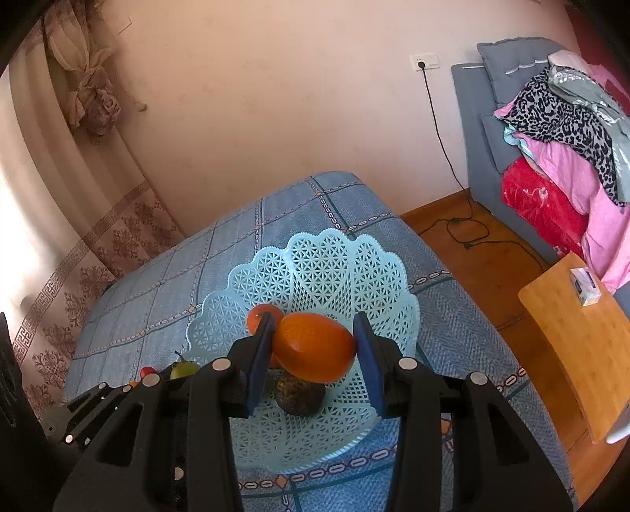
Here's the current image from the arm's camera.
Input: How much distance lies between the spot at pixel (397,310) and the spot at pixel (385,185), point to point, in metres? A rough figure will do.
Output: 1.21
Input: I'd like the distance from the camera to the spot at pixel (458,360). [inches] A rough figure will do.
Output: 6
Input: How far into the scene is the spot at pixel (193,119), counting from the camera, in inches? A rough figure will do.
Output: 35
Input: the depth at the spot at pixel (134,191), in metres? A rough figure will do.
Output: 0.93
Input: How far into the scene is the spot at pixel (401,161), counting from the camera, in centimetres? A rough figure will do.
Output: 116
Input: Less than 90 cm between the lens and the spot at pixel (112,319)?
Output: yes
